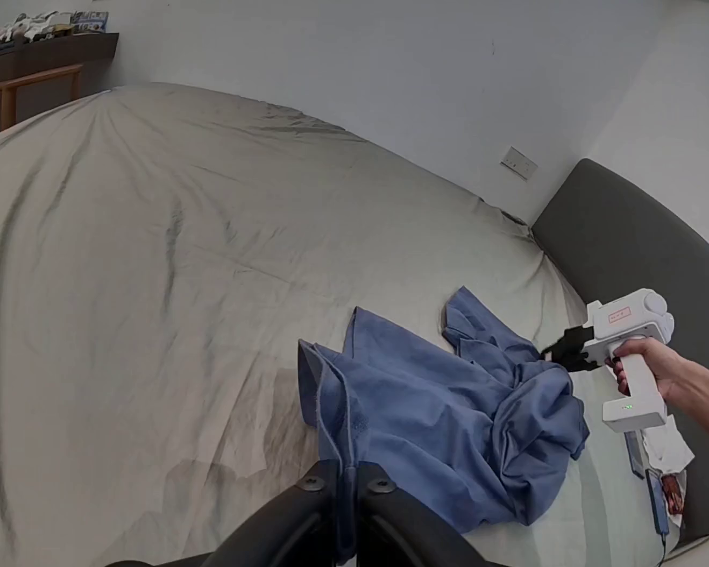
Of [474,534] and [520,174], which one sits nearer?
[474,534]

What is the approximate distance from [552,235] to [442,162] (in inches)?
23.76

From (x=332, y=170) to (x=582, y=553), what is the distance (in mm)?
882

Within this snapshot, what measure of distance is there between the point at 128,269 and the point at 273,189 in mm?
319

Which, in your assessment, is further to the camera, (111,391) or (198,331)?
(198,331)

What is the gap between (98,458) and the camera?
137 mm

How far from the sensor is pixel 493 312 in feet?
1.732

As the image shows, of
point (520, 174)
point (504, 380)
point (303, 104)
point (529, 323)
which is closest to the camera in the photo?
point (504, 380)

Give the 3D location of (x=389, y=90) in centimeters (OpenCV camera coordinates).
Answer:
(14.4, -81.2, 112.5)

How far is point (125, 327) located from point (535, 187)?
5.372 ft

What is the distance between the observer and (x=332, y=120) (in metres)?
1.213

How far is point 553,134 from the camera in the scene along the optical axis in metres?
1.150

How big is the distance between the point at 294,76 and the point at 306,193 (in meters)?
0.888

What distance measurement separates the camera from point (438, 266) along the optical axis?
1.853 ft

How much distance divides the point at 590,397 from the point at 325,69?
139.3 cm

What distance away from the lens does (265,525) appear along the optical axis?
56 millimetres

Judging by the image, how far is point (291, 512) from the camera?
6.4cm

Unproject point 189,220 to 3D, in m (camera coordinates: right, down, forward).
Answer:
(-0.218, -0.090, 0.369)

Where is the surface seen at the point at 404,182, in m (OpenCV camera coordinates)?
(0.158, -0.327, 0.945)

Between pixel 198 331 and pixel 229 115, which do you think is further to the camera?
pixel 229 115

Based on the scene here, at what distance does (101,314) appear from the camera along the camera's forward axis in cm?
21.8

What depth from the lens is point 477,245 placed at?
78.3 cm

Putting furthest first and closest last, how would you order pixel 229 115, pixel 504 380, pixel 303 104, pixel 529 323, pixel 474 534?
pixel 303 104 > pixel 229 115 > pixel 529 323 > pixel 504 380 > pixel 474 534
